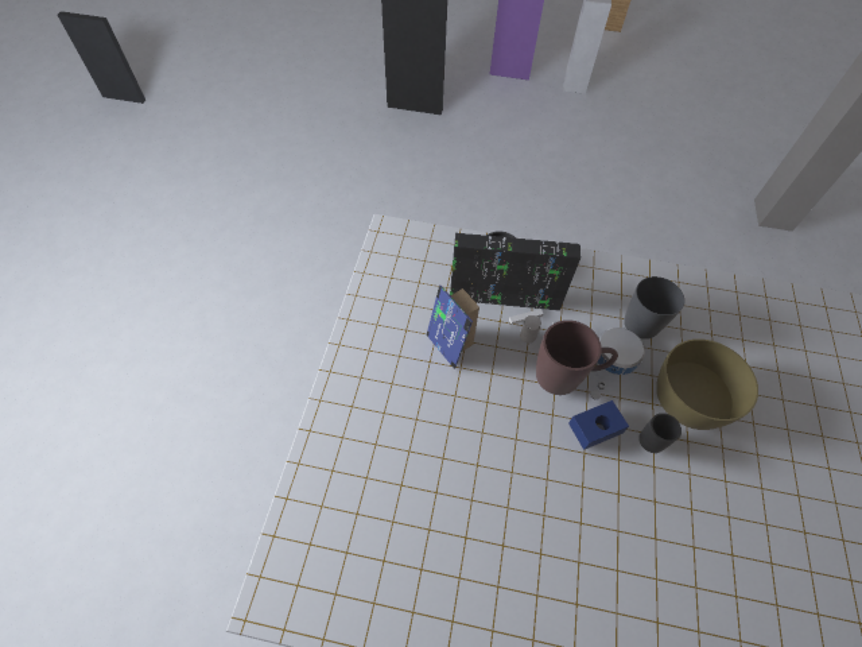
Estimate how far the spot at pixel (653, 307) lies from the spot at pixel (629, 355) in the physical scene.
13.9 centimetres.
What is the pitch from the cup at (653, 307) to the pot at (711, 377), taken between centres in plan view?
16.2 centimetres.
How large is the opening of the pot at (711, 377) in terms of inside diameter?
14.7 centimetres.
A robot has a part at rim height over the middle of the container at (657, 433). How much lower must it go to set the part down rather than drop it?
5.9 centimetres.
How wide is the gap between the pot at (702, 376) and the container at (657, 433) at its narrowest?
2.5 centimetres.
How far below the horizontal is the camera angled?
58°.
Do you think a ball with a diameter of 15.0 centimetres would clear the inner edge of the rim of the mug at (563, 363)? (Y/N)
N.
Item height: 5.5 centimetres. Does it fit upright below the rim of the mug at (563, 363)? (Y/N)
Y.
